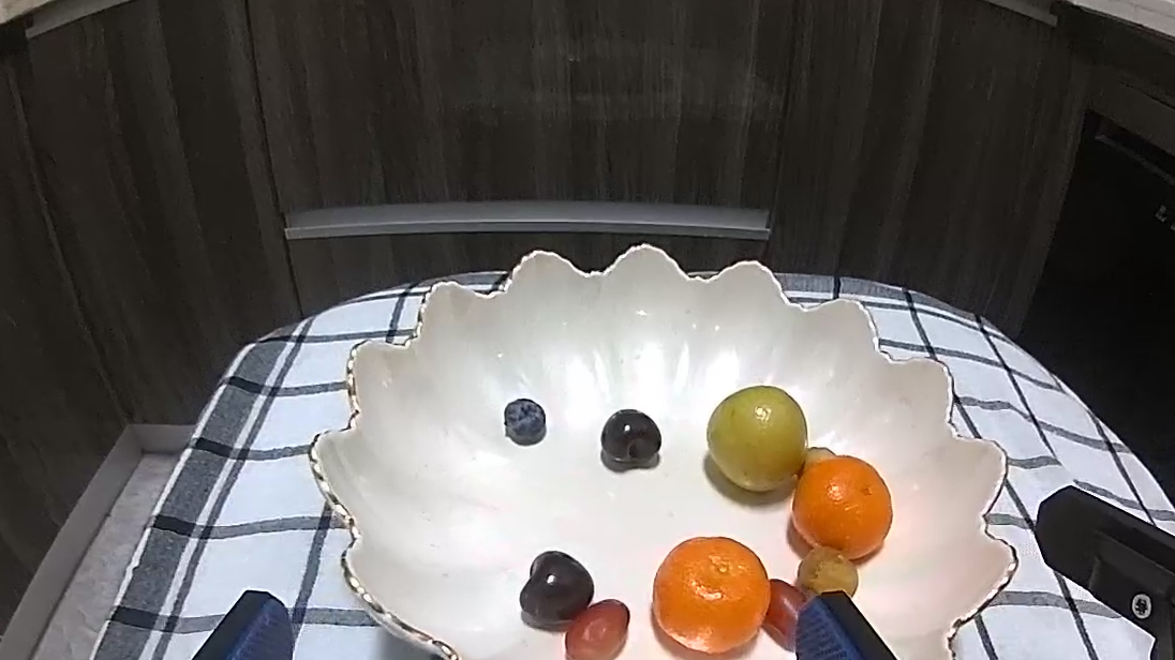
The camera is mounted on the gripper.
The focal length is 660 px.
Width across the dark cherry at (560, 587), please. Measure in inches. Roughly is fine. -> roughly 1 inch
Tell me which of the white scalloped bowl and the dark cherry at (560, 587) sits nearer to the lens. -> the dark cherry
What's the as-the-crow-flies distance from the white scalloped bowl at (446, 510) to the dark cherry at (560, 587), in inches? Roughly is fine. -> roughly 3 inches
